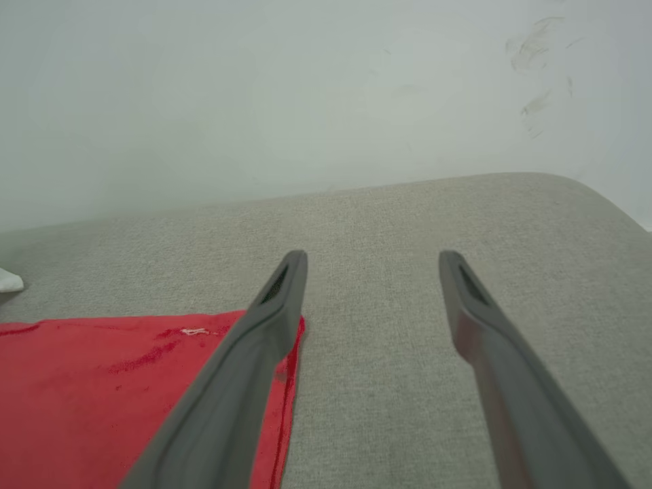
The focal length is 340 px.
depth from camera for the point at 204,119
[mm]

Approx. 539 mm.

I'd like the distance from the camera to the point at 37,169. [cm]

Approx. 60.5 cm.

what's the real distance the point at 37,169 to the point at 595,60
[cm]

Approx. 92.7 cm.

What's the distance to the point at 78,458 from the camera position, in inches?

Approx. 7.8 in.

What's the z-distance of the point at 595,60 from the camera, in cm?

Approx. 44.6 cm.

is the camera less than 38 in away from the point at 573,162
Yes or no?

Yes.

